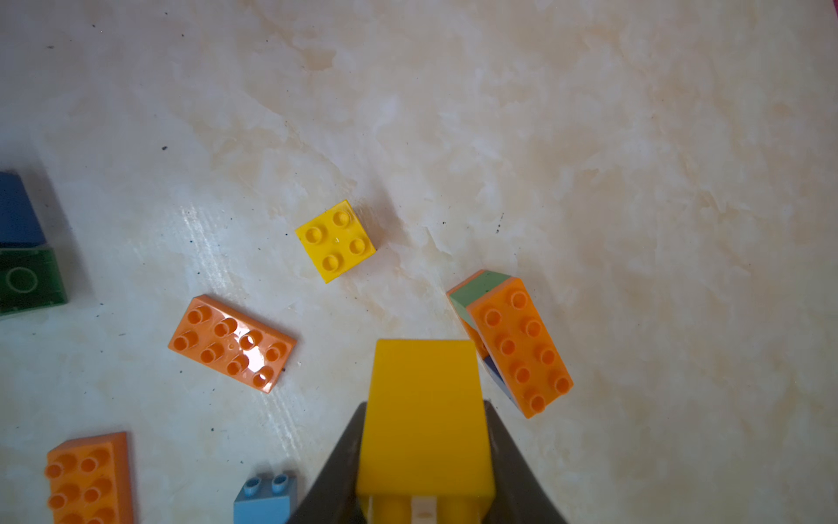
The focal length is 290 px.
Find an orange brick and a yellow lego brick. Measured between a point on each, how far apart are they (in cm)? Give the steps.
Orange brick: pixel (219, 337), depth: about 17.2 cm
Yellow lego brick: pixel (333, 237), depth: about 15.8 cm
Offset in the image plane: about 8.9 cm
Depth offset = 17.2 - 15.8 = 1.4 cm
Straight-line distance = sqrt(offset in the image plane^2 + depth offset^2) = sqrt(8.9^2 + 1.4^2) = 9.0 cm
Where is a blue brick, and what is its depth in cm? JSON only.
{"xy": [266, 501], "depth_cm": 17.5}
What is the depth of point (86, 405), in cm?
17.4
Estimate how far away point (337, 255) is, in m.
0.159
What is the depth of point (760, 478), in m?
0.256
